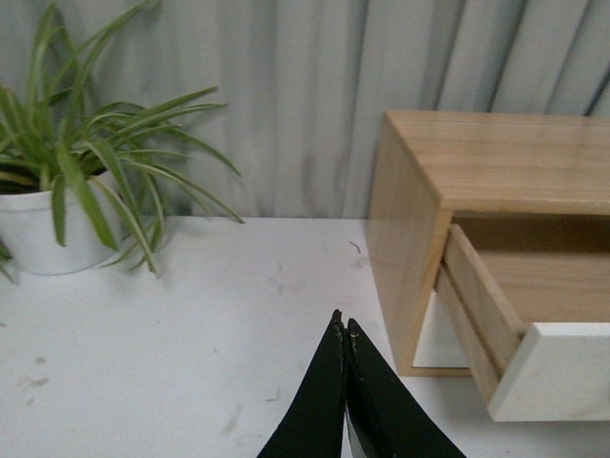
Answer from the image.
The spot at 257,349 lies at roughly 43cm from the camera.
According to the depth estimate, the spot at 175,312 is 48cm from the camera.
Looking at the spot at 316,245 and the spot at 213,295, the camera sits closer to the spot at 213,295.
